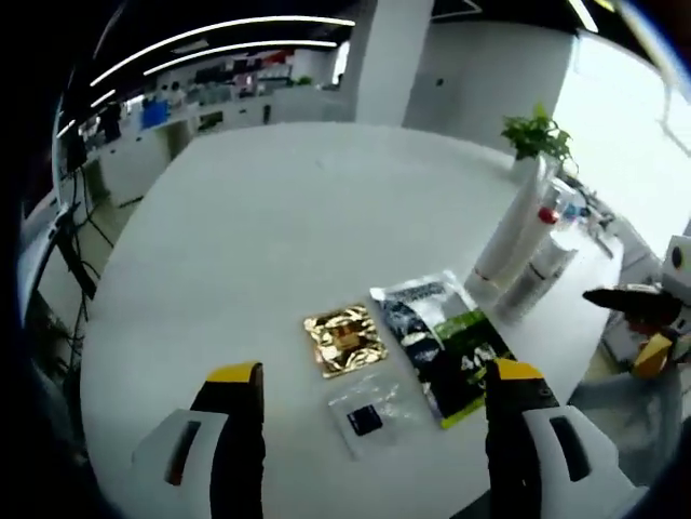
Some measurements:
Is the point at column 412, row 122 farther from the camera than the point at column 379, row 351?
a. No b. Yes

b

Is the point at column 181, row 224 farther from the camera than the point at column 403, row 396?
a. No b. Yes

b

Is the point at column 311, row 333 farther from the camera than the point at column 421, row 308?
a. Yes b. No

b

